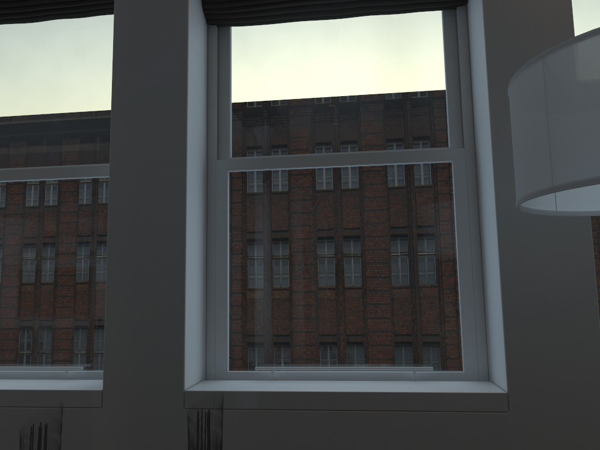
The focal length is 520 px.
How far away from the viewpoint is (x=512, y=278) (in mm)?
2280

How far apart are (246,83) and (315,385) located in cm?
167

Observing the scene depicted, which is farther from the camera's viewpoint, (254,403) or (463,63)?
(463,63)

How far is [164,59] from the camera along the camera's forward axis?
8.56ft

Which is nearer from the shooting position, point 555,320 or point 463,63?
point 555,320

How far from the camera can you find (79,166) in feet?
9.67

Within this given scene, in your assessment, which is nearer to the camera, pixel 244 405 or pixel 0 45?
pixel 244 405

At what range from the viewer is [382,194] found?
2.73 m

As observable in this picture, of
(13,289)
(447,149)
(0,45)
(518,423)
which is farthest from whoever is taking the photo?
(0,45)

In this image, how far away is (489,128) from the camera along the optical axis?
7.83 feet

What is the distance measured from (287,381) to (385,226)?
93cm

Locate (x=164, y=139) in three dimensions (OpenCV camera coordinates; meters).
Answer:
(-0.66, -0.42, 2.56)

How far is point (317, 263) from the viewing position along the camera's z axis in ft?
8.94

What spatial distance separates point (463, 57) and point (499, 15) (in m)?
0.35

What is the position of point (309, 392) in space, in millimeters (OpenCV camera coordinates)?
(41, 751, 2324)

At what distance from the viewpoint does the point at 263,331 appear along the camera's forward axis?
272cm

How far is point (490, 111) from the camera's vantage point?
2.38 metres

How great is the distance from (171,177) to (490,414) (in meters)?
1.80

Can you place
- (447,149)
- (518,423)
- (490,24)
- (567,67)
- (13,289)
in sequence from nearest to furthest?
(567,67) → (518,423) → (490,24) → (447,149) → (13,289)

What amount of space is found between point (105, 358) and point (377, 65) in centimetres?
206

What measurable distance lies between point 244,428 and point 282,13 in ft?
7.05

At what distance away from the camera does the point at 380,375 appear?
2611 mm

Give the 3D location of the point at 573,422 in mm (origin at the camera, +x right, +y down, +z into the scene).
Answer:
(1146, 829, 2179)
